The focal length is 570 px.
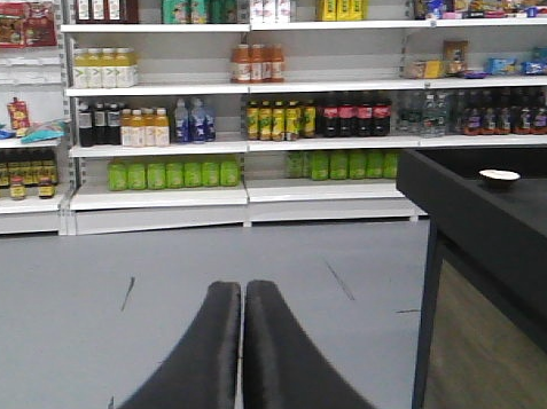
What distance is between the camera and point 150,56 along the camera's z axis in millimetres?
2989

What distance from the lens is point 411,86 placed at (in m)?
2.949

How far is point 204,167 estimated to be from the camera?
9.940 feet

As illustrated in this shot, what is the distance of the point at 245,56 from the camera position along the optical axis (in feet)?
9.463

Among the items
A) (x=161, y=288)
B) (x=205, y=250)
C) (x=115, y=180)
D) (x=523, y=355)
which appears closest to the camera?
(x=523, y=355)

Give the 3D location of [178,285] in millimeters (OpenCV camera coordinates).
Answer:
(-391, 334, 2316)

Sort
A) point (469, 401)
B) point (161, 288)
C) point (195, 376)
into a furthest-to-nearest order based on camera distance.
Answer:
1. point (161, 288)
2. point (469, 401)
3. point (195, 376)

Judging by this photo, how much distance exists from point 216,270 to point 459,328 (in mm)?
1391

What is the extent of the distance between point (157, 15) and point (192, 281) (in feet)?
4.760

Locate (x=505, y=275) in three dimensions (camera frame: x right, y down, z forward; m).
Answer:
(0.358, 0.110, 0.913)

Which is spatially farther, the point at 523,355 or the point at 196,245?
the point at 196,245

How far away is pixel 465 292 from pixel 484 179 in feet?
0.838

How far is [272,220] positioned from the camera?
116.96 inches

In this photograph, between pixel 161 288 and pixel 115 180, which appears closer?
pixel 161 288

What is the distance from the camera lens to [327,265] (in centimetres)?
252.5

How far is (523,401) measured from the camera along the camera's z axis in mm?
994

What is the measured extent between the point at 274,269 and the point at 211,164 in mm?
820

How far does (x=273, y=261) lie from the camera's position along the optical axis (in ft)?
8.383

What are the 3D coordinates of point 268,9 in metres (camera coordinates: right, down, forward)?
(-0.025, -0.965, 2.776)

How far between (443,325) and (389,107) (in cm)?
195.5

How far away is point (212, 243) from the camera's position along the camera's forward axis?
274.8cm

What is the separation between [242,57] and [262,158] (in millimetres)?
622

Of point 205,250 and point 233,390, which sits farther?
point 205,250
